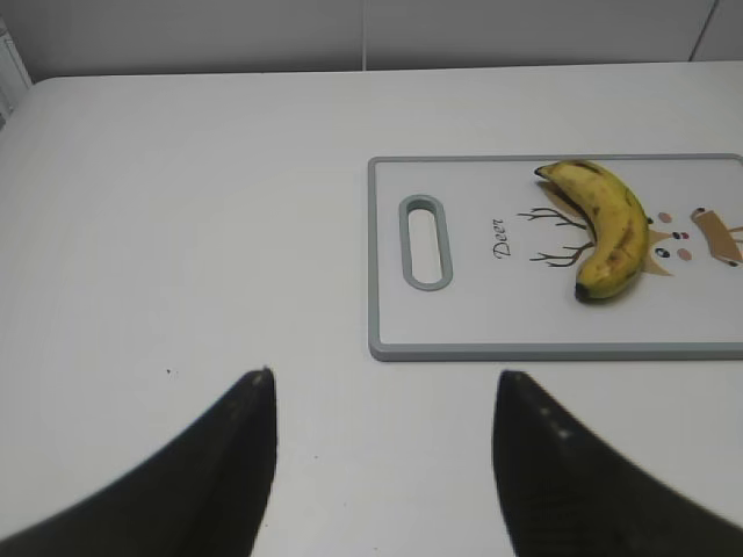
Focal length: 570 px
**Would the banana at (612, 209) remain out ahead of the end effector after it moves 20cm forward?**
Yes

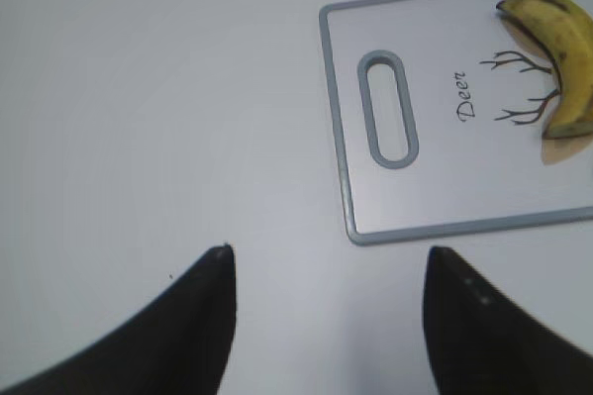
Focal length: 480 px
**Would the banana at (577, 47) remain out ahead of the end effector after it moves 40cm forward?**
No

